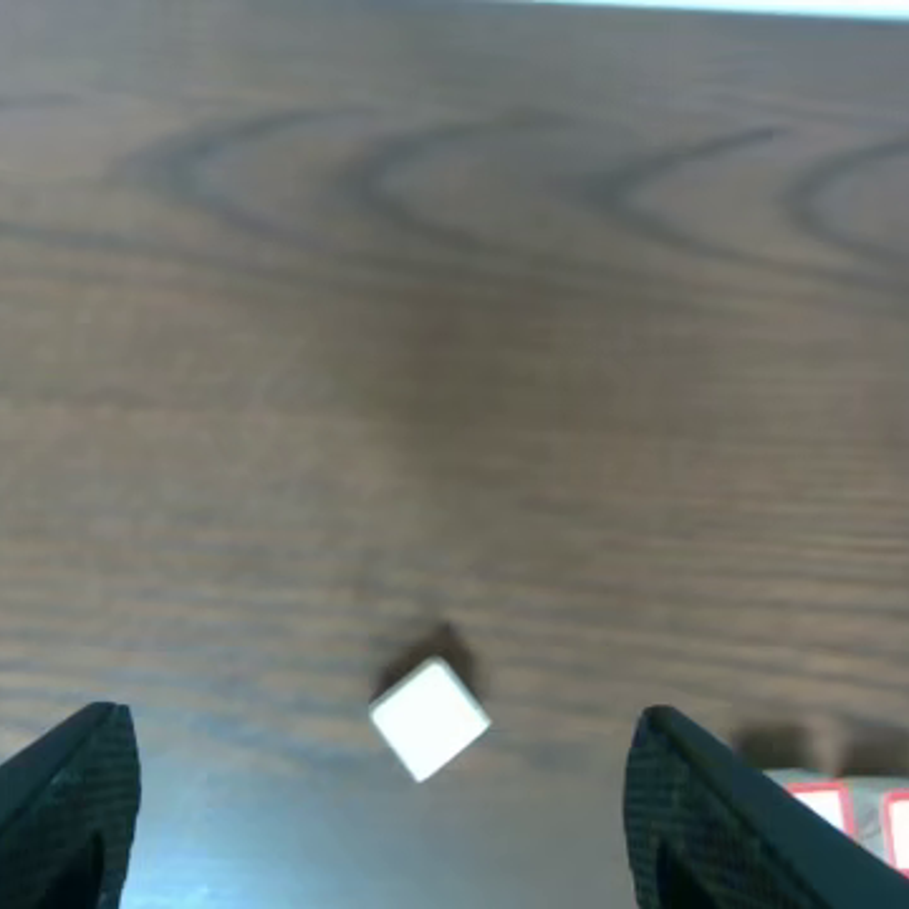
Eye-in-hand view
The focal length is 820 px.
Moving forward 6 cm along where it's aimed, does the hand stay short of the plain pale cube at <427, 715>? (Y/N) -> Y
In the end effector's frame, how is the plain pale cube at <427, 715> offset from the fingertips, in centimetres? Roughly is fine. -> The gripper should go 2 cm right, 14 cm down and 15 cm forward.
